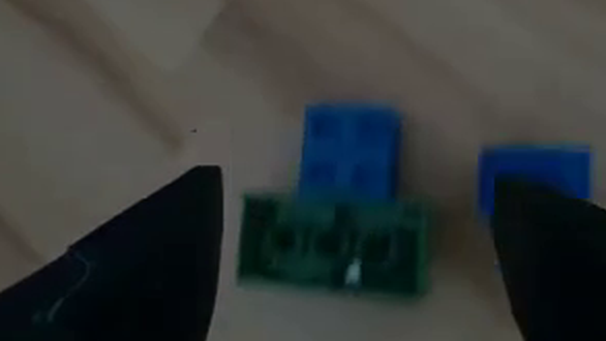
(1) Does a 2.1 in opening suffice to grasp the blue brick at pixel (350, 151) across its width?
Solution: Yes.
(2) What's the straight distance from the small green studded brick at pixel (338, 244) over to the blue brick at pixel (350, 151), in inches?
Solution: 1.2
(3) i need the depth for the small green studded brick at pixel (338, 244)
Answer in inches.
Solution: 8.9
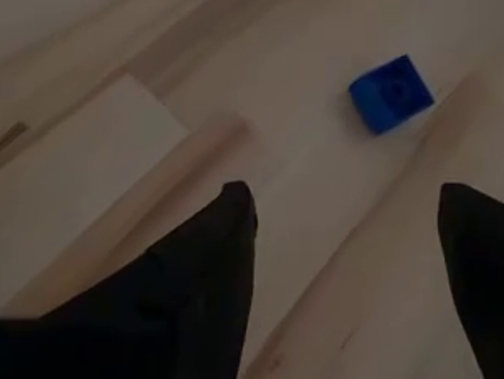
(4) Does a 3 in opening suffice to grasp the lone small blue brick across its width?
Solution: Yes.
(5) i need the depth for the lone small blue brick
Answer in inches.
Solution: 11.3
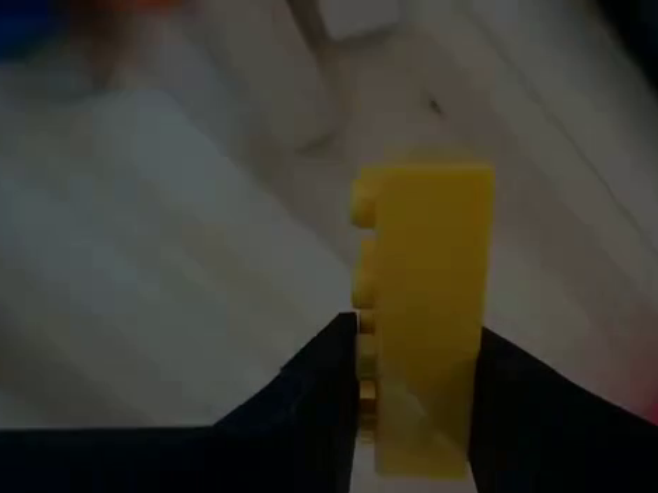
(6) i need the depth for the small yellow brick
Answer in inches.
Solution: 3.3
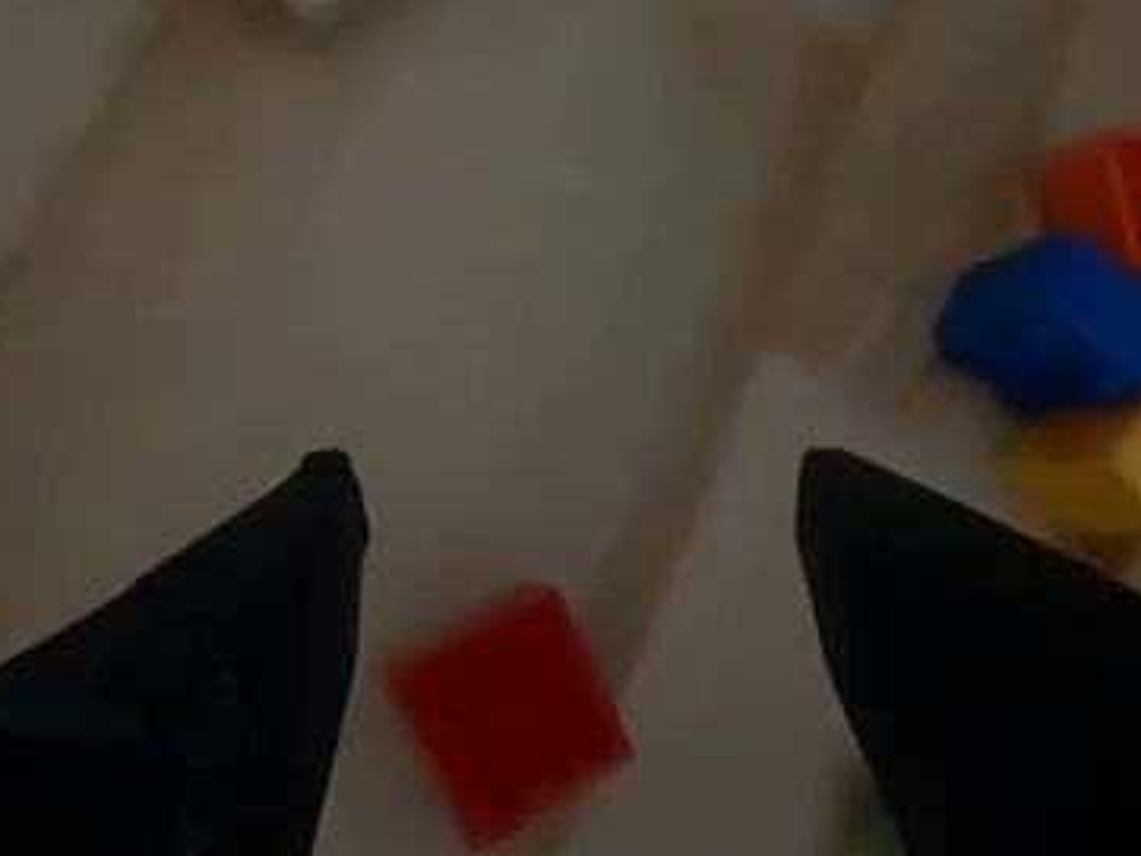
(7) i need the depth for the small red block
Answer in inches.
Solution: 6.7
